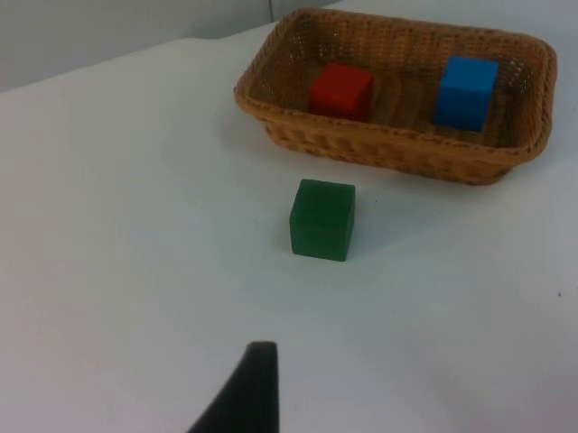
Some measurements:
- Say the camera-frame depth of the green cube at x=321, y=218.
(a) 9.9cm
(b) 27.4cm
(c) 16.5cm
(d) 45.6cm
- d
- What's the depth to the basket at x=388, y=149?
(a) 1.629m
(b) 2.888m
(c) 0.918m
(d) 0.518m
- d
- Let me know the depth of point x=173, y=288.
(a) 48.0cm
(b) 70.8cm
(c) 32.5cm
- a
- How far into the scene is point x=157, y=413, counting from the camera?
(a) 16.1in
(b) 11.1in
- a
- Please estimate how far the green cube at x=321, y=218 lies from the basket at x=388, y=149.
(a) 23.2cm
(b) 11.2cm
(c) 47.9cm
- b
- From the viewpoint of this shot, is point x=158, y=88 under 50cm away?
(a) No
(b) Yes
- a
